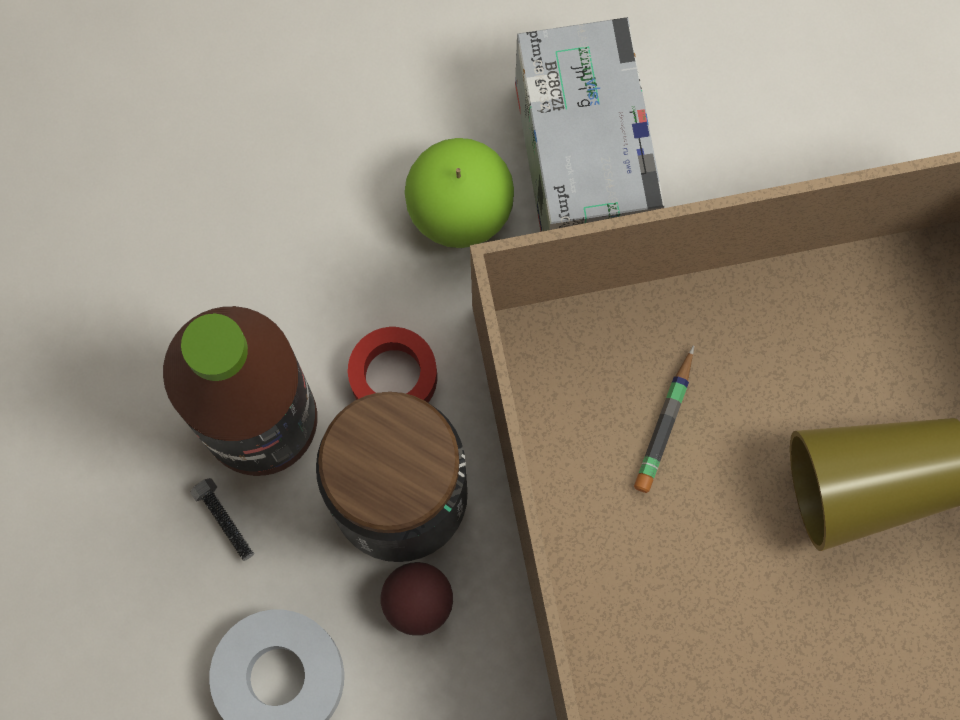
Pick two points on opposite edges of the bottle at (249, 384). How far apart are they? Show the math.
Physical size ≈ 6.4 cm
Edge pixels: (194, 431), (292, 349)
Apparent size = √((292 − 194)² + (431 − 349)²) = 128 px
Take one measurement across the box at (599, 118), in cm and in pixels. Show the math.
Physical size ≈ 7.1 cm
Edge pixels: (524, 133), (645, 110)
Apparent size = √((645 − 524)² + (133 − 110)²) = 123 px
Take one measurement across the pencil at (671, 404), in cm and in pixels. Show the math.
Physical size ≈ 9.0 cm
Edge pixels: (641, 490), (693, 345)
Apparent size = √((693 − 641)² + (490 − 345)²) = 154 px
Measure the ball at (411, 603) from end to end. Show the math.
Physical size ≈ 3.9 cm
Edge pixels: (391, 624), (442, 573)
Apparent size = √((442 − 391)² + (624 − 573)²) = 72 px
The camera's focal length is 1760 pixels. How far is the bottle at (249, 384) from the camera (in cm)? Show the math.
Distance = focal length × physical size ÷ apparent size = 1760 × 6.4 ÷ 128 = 88.0 cm
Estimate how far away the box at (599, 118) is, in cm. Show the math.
Distance = focal length × physical size ÷ apparent size = 1760 × 7.1 ÷ 123 = 101.6 cm
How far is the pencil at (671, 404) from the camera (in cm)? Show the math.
Distance = focal length × physical size ÷ apparent size = 1760 × 9.0 ÷ 154 = 102.9 cm
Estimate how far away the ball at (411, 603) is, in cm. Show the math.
Distance = focal length × physical size ÷ apparent size = 1760 × 3.9 ÷ 72 = 95.3 cm
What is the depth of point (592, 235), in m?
0.911
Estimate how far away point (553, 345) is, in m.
1.013
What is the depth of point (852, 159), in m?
1.042
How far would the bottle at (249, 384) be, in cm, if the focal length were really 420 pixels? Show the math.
Distance = focal length × physical size ÷ apparent size = 420 × 6.4 ÷ 128 = 21.0 cm
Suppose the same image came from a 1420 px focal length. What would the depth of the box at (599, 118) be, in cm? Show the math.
Distance = focal length × physical size ÷ apparent size = 1420 × 7.1 ÷ 123 = 82.0 cm
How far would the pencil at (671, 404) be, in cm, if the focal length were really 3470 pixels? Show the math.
Distance = focal length × physical size ÷ apparent size = 3470 × 9.0 ÷ 154 = 202.8 cm
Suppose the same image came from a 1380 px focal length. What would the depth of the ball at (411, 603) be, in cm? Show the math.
Distance = focal length × physical size ÷ apparent size = 1380 × 3.9 ÷ 72 = 74.8 cm
